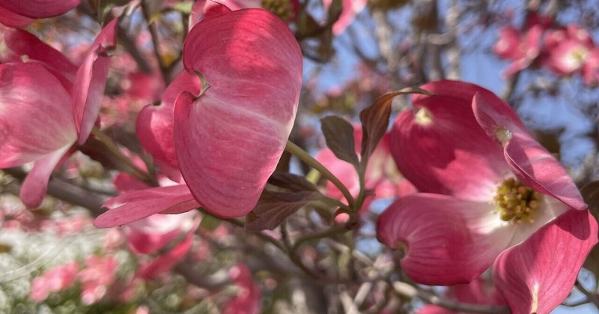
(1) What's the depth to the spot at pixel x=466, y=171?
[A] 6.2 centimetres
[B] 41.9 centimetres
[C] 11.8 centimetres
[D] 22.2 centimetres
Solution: D
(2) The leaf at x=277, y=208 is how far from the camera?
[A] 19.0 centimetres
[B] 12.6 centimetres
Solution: A
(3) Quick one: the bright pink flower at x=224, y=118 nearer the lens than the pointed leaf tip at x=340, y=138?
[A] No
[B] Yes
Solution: B
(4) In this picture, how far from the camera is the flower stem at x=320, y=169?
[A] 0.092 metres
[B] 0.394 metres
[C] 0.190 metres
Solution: C
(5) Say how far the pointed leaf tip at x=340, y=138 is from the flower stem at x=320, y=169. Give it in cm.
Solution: 2.8 centimetres.
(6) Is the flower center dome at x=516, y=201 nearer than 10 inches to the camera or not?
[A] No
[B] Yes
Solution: B
